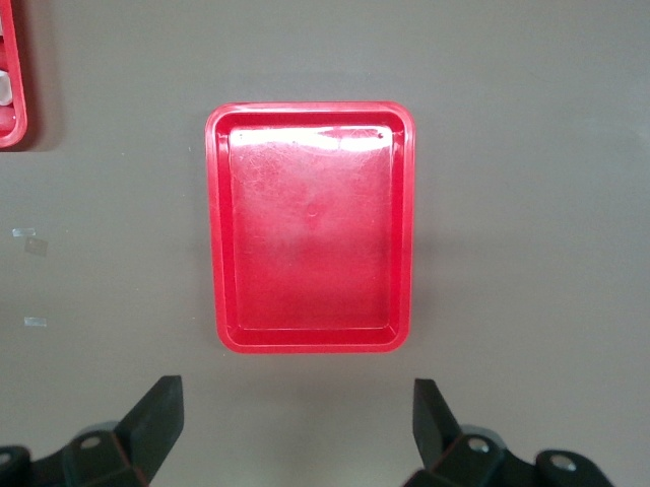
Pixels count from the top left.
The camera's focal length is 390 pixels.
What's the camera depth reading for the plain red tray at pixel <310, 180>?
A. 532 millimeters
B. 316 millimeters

A

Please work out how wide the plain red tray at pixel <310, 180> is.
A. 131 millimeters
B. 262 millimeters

B

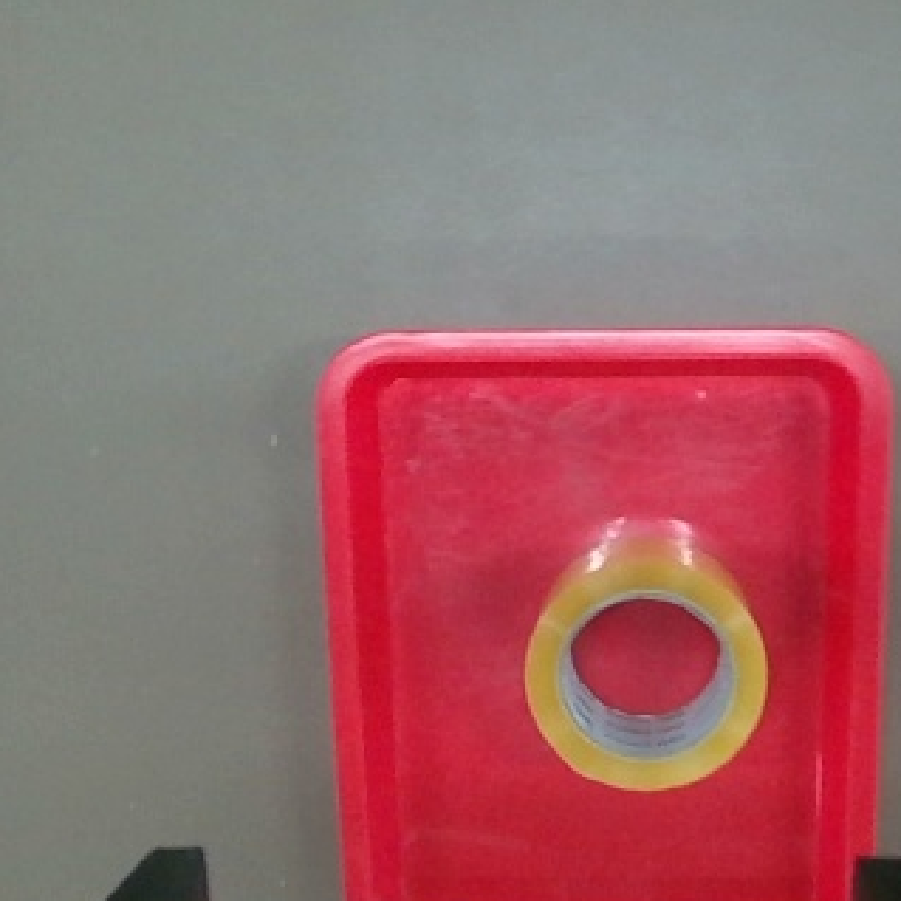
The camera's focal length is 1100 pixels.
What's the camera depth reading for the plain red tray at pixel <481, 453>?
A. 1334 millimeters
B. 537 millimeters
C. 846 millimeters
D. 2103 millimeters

B

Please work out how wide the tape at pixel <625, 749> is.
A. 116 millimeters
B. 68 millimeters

A

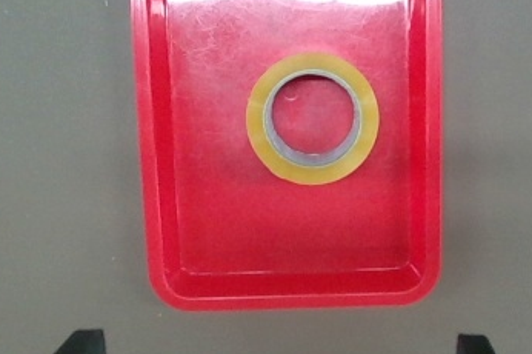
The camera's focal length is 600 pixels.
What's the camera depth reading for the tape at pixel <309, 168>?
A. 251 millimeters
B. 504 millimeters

B

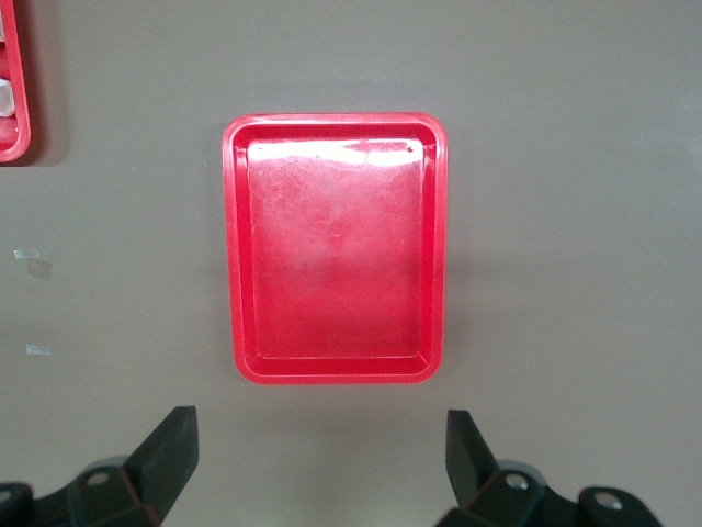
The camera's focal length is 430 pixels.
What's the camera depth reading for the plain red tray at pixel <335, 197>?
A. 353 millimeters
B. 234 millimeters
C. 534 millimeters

C

